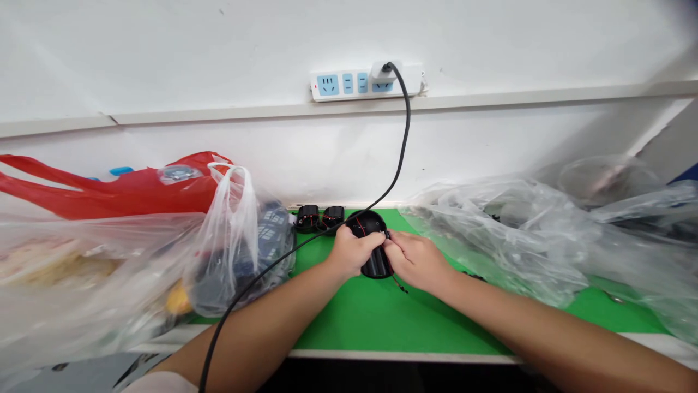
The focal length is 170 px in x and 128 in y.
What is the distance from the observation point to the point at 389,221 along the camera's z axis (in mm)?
627

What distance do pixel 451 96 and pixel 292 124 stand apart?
12.41 inches

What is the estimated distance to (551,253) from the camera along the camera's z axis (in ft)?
0.898

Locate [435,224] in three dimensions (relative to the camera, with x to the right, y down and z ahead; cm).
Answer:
(20.0, 8.9, 41.7)

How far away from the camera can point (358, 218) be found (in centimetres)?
29.1

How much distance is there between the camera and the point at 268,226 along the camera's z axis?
0.340 m

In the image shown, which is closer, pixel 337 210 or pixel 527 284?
pixel 527 284

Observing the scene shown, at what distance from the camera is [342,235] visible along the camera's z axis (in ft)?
0.921

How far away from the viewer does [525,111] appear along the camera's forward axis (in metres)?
0.356

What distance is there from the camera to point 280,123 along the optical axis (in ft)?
1.178

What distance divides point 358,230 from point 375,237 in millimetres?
54

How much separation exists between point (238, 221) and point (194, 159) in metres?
0.330

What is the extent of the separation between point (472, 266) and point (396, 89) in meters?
0.440

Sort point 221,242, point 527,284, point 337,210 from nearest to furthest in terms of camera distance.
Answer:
point 221,242 → point 527,284 → point 337,210

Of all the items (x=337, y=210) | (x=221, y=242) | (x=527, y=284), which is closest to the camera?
(x=221, y=242)

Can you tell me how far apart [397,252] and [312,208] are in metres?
0.310

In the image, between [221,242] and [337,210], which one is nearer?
[221,242]

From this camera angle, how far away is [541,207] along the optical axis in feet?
1.138

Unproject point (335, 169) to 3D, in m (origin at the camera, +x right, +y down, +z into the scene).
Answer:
(-0.046, -0.092, 0.444)

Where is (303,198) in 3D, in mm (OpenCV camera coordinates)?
(-155, 8, 535)

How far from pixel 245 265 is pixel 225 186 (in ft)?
0.461

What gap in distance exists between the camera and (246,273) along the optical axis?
22.5 centimetres
